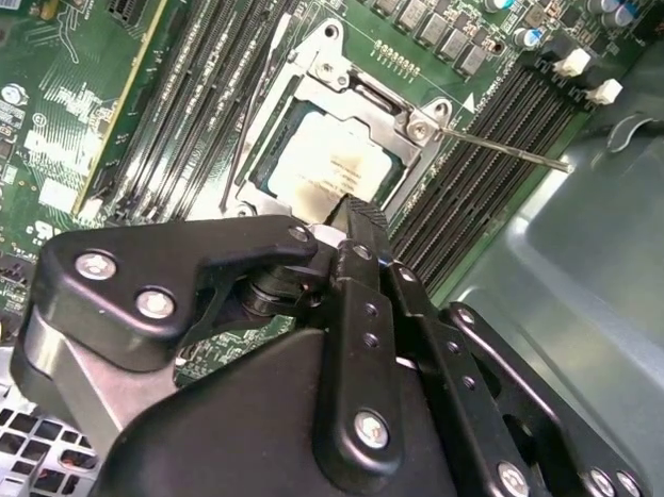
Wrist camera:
The spot at pixel (385, 408) is at a depth of seven centimetres.
Checking the cpu seen at (319, 169) against the spot at pixel (572, 399), the farther from the camera turns out to be the cpu seen at (319, 169).
The spot at pixel (495, 99) and the spot at pixel (98, 410) differ in depth, and the closer of them is the spot at pixel (98, 410).
The z-distance from the camera to the spot at pixel (16, 316) is twenty centimetres.
The camera is separated from the spot at pixel (303, 270) by twelve centimetres.
The 3D distance between the cpu seen at (319, 169) and the spot at pixel (16, 316) comes to sixteen centimetres.
From the viewpoint of this photo, the spot at pixel (511, 248) is twenty centimetres away.
